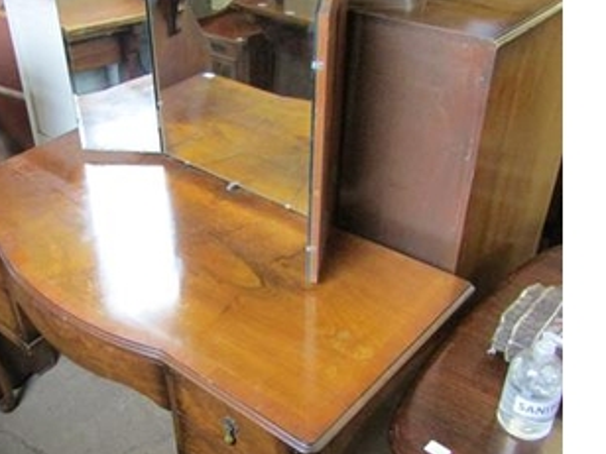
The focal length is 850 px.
> For this image, determine the depth of the dressing table seen at (215, 232).
171 centimeters
> How long is the plastic water bottle from one end to the other?
16 centimeters
> What distance is the plastic water bottle from the camera at?
124 centimeters
> How far apart are the dressing table top seen at (205, 283) and the dressing table seen at (215, 232) in real space, point to point?
16 centimeters
